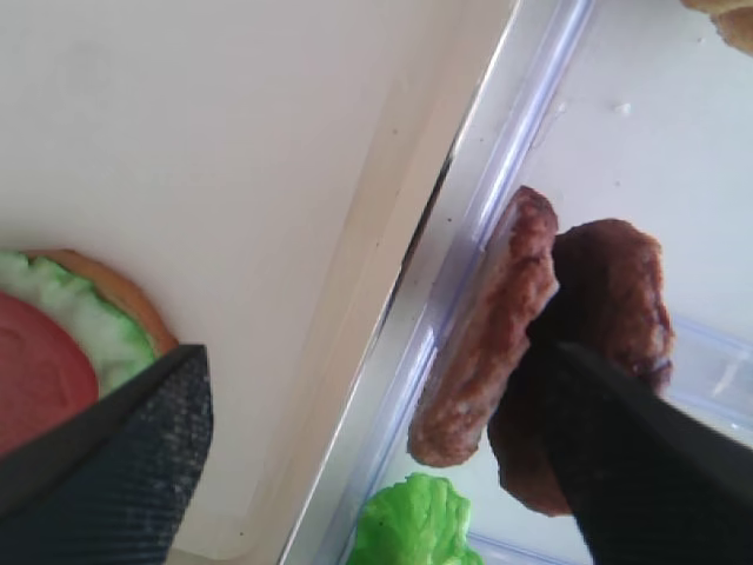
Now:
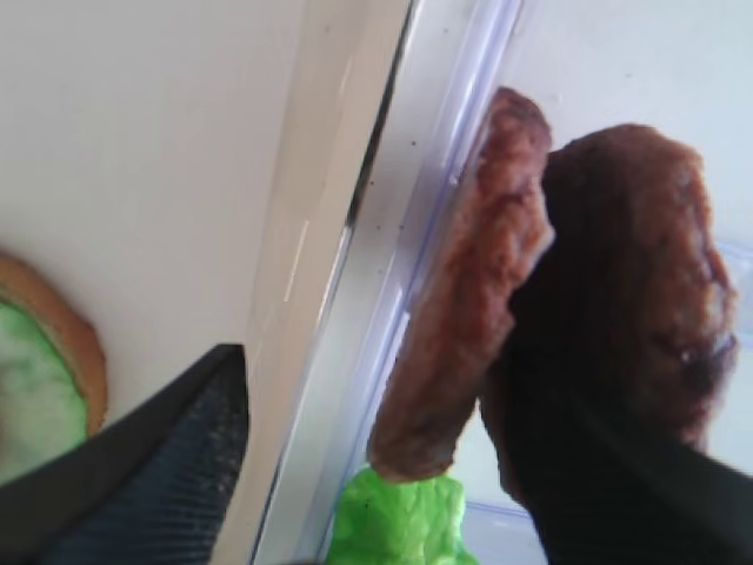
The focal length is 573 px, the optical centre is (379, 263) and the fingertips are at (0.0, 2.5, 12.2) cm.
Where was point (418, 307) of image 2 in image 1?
[461, 330]
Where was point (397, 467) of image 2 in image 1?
[438, 446]
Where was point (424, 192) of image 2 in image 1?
[455, 257]
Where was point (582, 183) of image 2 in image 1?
[578, 255]
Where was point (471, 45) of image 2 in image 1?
[500, 152]
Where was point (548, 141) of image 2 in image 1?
[556, 225]
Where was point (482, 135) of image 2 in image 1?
[511, 217]
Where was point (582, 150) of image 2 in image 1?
[579, 234]
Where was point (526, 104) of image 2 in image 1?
[541, 199]
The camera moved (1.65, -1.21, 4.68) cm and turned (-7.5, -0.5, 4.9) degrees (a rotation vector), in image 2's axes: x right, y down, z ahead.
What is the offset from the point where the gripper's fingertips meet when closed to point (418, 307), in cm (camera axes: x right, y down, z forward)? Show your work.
Match in image 1: (461, 330)
Lens distortion: small
Without the rotation = (461, 330) rotated by (7.5, 0.5, -4.9) degrees = (468, 247)
Shift in y = 247 − 307 = -60 px
Pixels from centre = 247 − 263 = -16 px
Depth = (focal length × move down − pixels from centre × move ahead) / shift = (573 × (-1.21) − (-16) × 4.68) / (-60) = (-693.33 − (-74.88)) / (-60) = -618.45 / (-60) = 10.3 cm
Right of the camera = (x − centre x) × depth / focal length = (418 − 379) × 10.3 / 573 = 0.7 cm
Down from the camera = (y − centre y) × depth / focal length = (307 − 263) × 10.3 / 573 = 0.8 cm
From the fingertips = (right, down, depth) − fingertips = (0.7, 0.8, 10.3) − (0.0, 2.5, 12.2) = (0.7, -1.7, -1.9) cm
Between the fingers? no
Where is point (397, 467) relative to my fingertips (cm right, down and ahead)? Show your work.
Match in image 1: (438, 446)
Lens distortion: small
Without the rotation = (438, 446) rotated by (7.5, 0.5, -4.9) degrees = (453, 361)
Shift in y = 361 − 467 = -106 px
Pixels from centre = 361 − 263 = 98 px
Depth = (focal length × move down − pixels from centre × move ahead) / shift = (573 × (-1.21) − 98 × 4.68) / (-106) = (-693.33 − 458.64) / (-106) = -1151.97 / (-106) = 10.9 cm
Right of the camera = (x − centre x) × depth / focal length = (397 − 379) × 10.9 / 573 = 0.3 cm
Down from the camera = (y − centre y) × depth / focal length = (467 − 263) × 10.9 / 573 = 3.9 cm
From the fingertips = (right, down, depth) − fingertips = (0.3, 3.9, 10.9) − (0.0, 2.5, 12.2) = (0.3, 1.4, -1.3) cm
Between the fingers? yes
